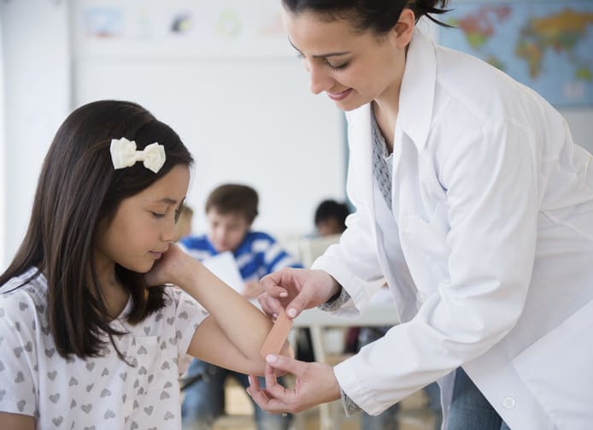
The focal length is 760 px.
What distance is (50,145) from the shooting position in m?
1.30

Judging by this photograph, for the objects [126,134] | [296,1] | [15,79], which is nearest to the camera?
[296,1]

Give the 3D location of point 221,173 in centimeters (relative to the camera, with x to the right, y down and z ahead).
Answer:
(-53, -29, 539)

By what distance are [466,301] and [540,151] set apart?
0.24m

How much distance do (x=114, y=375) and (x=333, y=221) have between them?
9.59ft

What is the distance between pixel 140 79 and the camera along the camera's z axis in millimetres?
5375

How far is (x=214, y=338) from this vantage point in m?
1.45

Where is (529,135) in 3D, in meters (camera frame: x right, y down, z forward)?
(0.33, -0.11, 1.09)

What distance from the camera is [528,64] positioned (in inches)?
221

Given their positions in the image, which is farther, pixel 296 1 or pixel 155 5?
pixel 155 5

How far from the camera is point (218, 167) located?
539 cm

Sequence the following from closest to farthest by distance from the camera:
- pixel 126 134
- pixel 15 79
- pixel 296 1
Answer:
pixel 296 1 < pixel 126 134 < pixel 15 79

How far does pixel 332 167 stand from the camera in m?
5.41

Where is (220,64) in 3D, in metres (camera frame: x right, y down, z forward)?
(-0.55, -1.08, 5.41)

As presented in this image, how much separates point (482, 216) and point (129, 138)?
1.99 feet

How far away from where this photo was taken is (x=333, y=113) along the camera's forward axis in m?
5.40

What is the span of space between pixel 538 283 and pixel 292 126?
433 cm

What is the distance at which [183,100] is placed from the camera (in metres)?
5.38

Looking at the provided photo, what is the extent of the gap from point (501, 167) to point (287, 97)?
4417 mm

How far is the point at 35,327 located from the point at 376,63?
0.67 m

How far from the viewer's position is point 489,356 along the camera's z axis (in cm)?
119

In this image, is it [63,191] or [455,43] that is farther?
[455,43]
